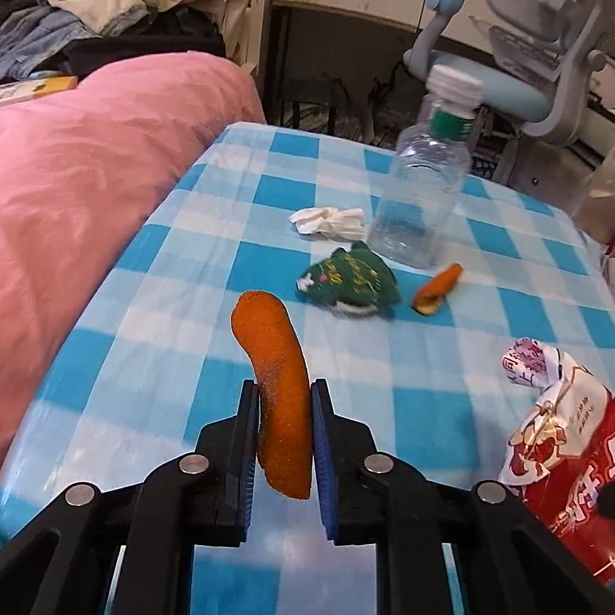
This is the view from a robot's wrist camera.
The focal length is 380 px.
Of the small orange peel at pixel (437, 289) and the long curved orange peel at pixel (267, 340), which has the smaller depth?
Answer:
the long curved orange peel
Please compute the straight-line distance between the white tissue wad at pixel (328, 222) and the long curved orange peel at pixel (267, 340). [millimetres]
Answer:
191 millimetres
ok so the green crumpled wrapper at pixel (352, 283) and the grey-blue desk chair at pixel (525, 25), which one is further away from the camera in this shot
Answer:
the grey-blue desk chair
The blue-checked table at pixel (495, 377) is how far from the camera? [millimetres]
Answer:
225 millimetres
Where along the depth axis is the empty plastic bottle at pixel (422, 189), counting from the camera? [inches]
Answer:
9.8 inches
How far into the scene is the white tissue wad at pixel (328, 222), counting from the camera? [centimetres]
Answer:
29.7 centimetres
